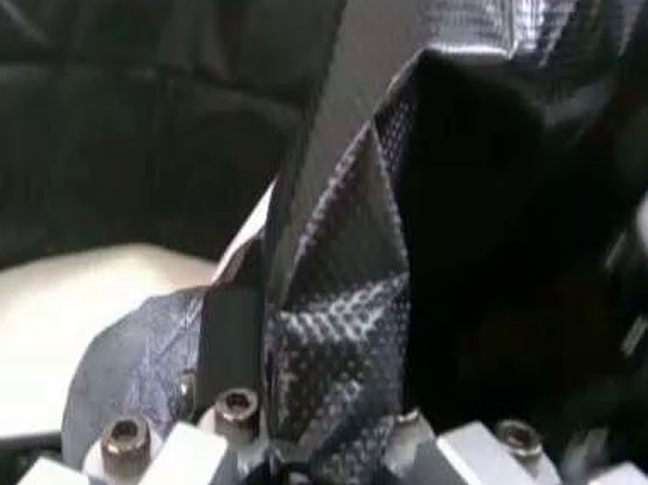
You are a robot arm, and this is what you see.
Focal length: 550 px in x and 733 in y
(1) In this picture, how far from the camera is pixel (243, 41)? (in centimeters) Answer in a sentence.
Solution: The range from the camera to pixel (243, 41) is 40.4cm.
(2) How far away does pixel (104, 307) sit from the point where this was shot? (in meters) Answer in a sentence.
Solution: The depth of pixel (104, 307) is 0.465m.
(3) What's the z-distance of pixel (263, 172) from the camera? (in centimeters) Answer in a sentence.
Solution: The camera is separated from pixel (263, 172) by 44.9cm.
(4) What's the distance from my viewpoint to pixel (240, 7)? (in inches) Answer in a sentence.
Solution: Along the camera's viewing axis, pixel (240, 7) is 15.5in out.
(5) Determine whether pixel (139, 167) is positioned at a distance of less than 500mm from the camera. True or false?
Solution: true
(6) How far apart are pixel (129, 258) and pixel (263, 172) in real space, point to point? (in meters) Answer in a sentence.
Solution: The 3D distance between pixel (129, 258) and pixel (263, 172) comes to 0.131m.
